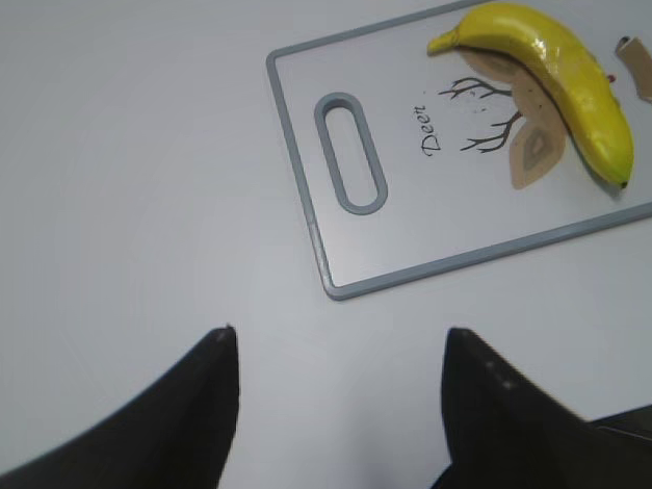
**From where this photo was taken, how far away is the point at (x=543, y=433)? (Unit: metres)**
about 0.077 m

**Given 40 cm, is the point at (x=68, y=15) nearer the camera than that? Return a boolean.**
false

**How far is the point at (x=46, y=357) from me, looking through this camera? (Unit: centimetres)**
about 38.9 cm

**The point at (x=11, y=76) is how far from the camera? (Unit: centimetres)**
about 47.4 cm

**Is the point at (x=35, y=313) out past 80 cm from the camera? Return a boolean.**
false

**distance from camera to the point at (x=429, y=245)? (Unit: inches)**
about 15.0 in

